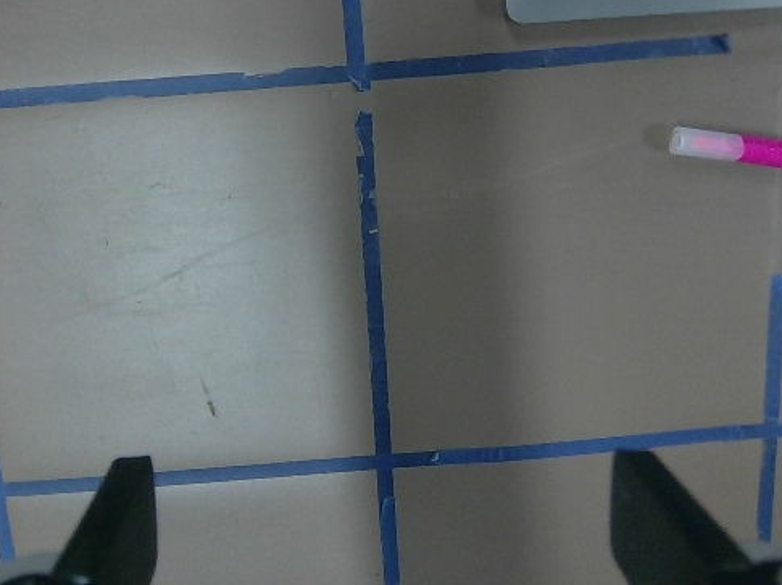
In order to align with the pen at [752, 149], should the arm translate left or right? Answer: That's right.
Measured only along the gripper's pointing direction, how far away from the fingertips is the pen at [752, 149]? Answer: Still 26.6 cm.
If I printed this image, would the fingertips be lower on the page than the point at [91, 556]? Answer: No.
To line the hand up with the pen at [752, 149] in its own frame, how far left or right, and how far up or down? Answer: Move the gripper 22.6 cm right and 5.7 cm up.
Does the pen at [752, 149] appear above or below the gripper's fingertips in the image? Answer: In the image, the pen at [752, 149] is above the gripper's fingertips.
